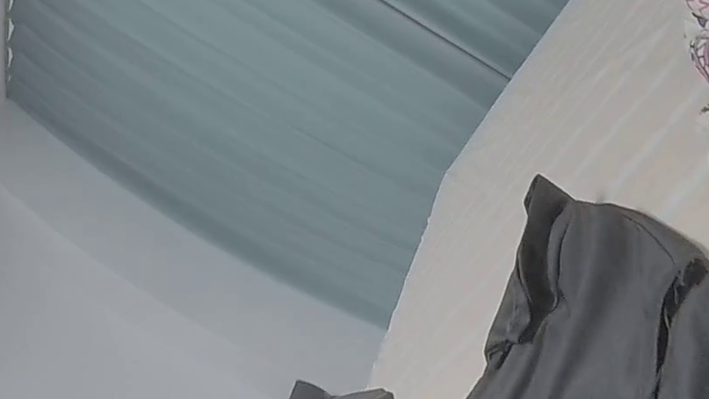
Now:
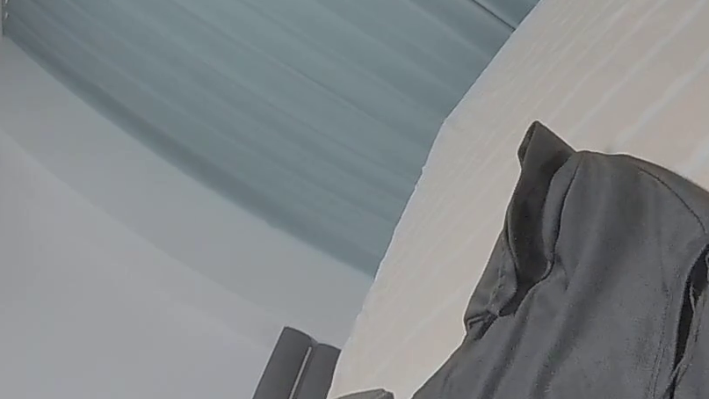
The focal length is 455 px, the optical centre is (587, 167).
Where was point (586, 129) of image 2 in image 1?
[581, 179]
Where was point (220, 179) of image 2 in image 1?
[228, 238]
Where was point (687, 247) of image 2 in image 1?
[661, 278]
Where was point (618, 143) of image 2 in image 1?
[609, 192]
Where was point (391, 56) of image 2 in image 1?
[391, 112]
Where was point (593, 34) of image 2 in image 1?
[581, 91]
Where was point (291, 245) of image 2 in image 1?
[300, 301]
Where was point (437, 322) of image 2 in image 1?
[458, 359]
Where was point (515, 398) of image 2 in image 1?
out of view
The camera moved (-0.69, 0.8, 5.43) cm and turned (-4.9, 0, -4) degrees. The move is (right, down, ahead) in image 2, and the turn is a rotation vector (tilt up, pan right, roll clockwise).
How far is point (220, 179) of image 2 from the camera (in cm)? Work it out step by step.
In image 1: (228, 238)
Lens distortion: too large to triangulate
Depth: about 193.9 cm
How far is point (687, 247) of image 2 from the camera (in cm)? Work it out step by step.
In image 1: (661, 278)
Lens distortion: small
Corrected for the turn = (661, 278) rotated by (4.9, 0, 4) degrees = (653, 242)
Shift in x = 653 - 687 = -34 px
Pixels from centre = 653 - 587 = 66 px
Depth = (focal length * move right - pixels from centre * move ahead) / shift = (455 * (-0.69) - 66 * 5.43) / (-34) = (-313.95 - 358.38) / (-34) = -672.33 / (-34) = 19.8 cm
